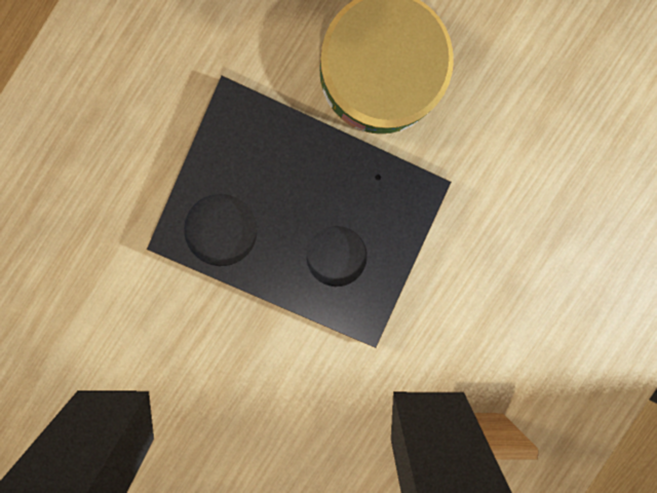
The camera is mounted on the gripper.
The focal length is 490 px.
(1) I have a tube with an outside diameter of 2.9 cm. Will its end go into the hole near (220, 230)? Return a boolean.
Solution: true
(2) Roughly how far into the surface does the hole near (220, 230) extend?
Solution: about 0.8 cm
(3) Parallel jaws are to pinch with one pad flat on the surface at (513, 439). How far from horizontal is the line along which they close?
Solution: about 0 deg
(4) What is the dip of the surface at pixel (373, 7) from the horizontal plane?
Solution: about 0 deg
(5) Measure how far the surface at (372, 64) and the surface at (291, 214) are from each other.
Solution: about 10.9 cm
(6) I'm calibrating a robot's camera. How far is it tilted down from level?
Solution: about 85 deg
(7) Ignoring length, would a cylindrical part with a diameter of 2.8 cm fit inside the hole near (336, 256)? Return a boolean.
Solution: true
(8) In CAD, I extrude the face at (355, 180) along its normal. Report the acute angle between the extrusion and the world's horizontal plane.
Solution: about 90 deg
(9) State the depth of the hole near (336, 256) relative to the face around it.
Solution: about 0.9 cm
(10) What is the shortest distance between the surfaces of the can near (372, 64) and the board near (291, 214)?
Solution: about 0.7 cm
